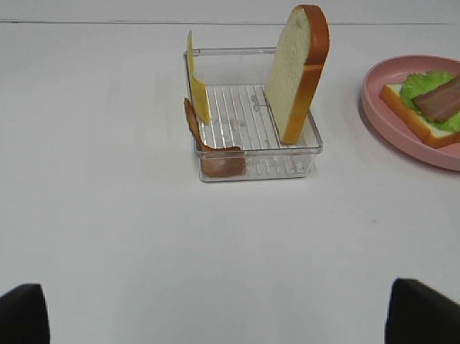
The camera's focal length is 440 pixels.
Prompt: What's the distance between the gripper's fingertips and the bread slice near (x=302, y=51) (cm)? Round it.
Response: 40 centimeters.

